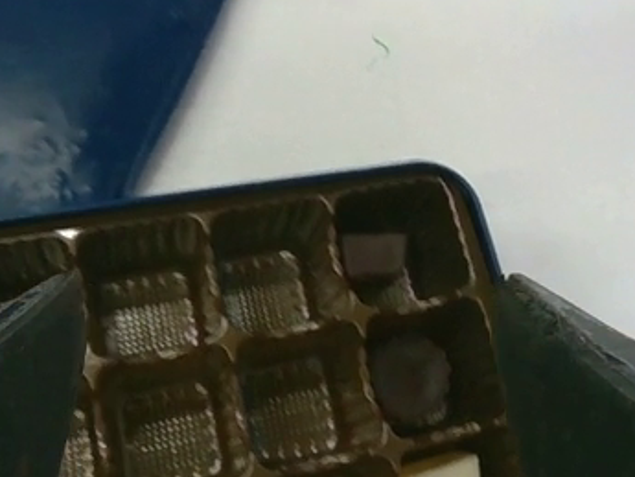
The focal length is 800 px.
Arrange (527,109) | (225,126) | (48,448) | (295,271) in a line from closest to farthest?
(48,448) < (295,271) < (225,126) < (527,109)

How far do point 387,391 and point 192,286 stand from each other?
0.079m

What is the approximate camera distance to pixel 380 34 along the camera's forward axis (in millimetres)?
359

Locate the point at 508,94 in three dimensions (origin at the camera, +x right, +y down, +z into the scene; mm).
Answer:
(87, -66, 363)

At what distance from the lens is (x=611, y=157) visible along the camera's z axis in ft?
1.192

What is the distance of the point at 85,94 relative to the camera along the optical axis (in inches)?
12.54

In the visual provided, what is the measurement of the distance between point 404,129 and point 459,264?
89 millimetres

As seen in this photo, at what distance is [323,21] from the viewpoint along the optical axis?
0.355 meters

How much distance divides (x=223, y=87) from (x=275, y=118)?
0.026 m

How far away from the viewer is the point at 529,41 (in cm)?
37.5

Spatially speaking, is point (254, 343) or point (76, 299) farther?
point (254, 343)

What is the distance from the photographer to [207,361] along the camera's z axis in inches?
10.10

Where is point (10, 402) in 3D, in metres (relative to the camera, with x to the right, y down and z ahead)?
(-0.042, 0.022, 0.108)

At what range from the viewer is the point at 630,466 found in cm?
9.0

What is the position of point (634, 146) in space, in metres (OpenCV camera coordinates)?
(0.145, -0.043, 0.367)

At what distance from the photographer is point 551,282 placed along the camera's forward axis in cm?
33.6

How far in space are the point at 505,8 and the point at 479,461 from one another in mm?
216

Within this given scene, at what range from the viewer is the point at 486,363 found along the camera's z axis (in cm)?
27.2

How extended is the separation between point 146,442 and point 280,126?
0.465 ft

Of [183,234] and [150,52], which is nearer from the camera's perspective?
[183,234]

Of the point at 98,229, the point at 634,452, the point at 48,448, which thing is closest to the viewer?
the point at 634,452

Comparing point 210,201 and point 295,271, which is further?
point 295,271

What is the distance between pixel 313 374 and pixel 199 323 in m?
0.045
